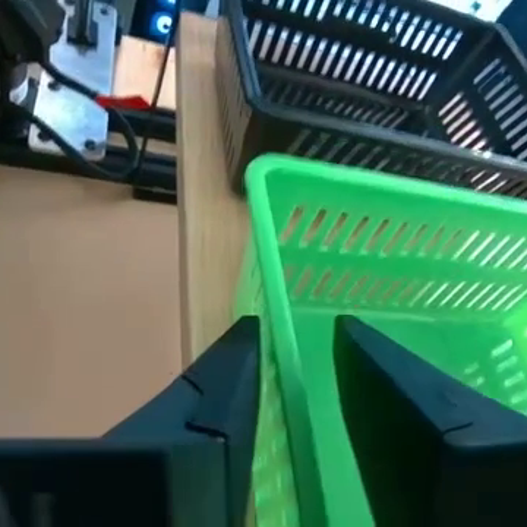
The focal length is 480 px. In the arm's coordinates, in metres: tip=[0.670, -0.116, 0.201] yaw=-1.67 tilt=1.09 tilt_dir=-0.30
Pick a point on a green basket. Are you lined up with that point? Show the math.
Green basket: pixel (458, 293)
Where the gripper would land if lowered vertically: (152, 520)
Offset right in the picture ≈ 0.094 m
Offset up in the picture ≈ 0.067 m
Picture right, in the arm's axes = (cos(yaw), sin(yaw)) = (cos(-1.67), sin(-1.67)) = (-0.099, -0.995)
Picture up, in the arm's axes = (-sin(yaw), cos(yaw)) = (0.995, -0.099)
Move = offset right * picture right + offset up * picture up = 0.094 * (-0.099, -0.995) + 0.067 * (0.995, -0.099) = (0.057, -0.100) m
Target = tip + move = (0.670, -0.116) + (0.057, -0.100) = (0.727, -0.216) m
Distance to move = sqrt(0.057^2 + (-0.100)^2) = 0.115 m
Lined up (within 0.02 m)? 0.115 >= 0.02, so no
